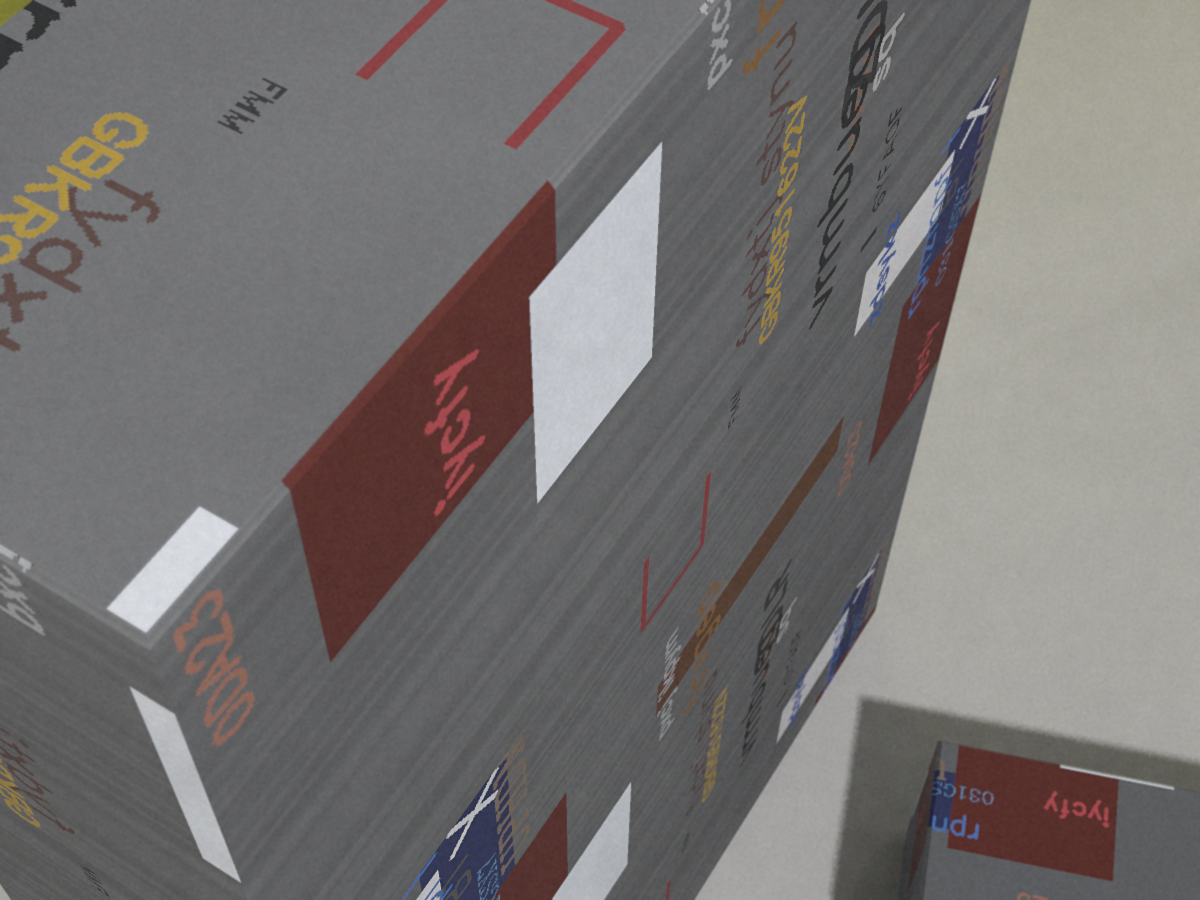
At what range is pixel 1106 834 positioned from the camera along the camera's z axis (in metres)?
0.379

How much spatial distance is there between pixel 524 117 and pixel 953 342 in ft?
1.192

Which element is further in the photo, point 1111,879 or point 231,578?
point 1111,879

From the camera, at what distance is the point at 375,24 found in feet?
0.580

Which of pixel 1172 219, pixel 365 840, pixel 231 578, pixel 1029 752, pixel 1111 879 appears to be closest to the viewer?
pixel 231 578

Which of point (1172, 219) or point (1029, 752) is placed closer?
point (1029, 752)

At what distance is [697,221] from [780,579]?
0.475ft

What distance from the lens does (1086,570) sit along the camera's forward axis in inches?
18.64

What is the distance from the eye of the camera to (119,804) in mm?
179

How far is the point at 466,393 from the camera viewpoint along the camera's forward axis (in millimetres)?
169

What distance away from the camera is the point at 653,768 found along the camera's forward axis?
0.316 m

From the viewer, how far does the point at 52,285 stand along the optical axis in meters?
0.158

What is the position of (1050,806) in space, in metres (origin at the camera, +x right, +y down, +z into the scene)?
(0.094, 0.074, 0.382)

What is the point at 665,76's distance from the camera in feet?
0.579

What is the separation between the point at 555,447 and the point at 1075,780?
22.7cm

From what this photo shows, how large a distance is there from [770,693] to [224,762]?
0.778 ft

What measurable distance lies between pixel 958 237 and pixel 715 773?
4.62 inches

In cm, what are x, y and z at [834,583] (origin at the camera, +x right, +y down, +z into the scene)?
(5.0, 2.9, 39.3)

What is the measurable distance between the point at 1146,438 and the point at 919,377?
15.3cm

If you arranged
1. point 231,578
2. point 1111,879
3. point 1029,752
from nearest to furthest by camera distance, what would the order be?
point 231,578 → point 1111,879 → point 1029,752

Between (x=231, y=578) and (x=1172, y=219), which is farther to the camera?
(x=1172, y=219)

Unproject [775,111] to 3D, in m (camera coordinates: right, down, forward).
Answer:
(0.020, -0.039, 0.211)

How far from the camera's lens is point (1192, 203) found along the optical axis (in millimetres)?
548
